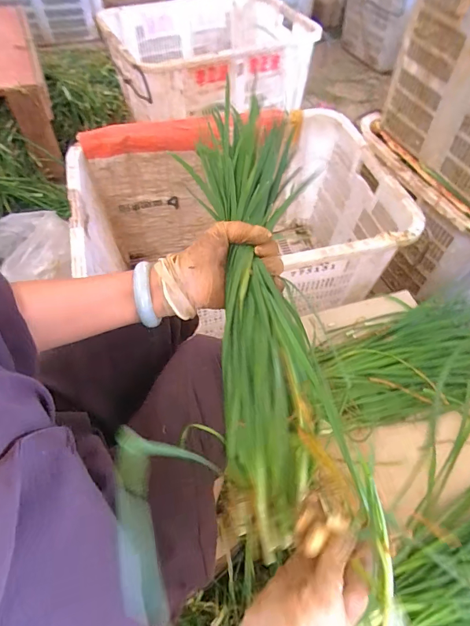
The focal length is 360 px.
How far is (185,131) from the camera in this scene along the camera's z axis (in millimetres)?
866

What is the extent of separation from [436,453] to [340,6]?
2568 millimetres

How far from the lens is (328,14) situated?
214.1 cm

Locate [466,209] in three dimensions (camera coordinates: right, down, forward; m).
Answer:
(0.485, -0.215, 0.742)

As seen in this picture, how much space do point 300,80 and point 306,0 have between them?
0.95 metres

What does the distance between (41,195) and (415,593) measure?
1.30 m

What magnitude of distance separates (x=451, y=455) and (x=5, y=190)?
1327mm

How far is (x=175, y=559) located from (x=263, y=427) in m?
0.19

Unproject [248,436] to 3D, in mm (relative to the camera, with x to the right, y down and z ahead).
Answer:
(13, 115, 341)

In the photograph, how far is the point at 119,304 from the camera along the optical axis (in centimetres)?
35.7

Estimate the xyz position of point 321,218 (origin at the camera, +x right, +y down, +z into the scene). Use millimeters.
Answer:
(283, -309, 1171)

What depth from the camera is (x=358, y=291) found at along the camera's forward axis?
2.829 feet

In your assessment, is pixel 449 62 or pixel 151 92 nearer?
pixel 449 62

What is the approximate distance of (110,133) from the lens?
84.5cm

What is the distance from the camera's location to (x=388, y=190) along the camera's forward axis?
798 mm

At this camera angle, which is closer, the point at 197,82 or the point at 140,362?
the point at 140,362

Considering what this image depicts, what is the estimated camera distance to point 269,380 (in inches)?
13.24

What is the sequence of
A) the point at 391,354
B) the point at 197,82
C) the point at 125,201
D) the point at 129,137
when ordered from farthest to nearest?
the point at 197,82
the point at 125,201
the point at 129,137
the point at 391,354

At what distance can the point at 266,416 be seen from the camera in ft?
1.09

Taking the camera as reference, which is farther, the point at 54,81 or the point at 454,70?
the point at 54,81

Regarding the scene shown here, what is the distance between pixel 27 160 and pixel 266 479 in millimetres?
1256

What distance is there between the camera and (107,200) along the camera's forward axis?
94.3 centimetres

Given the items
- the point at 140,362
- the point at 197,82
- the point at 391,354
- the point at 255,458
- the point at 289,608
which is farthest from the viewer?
the point at 197,82
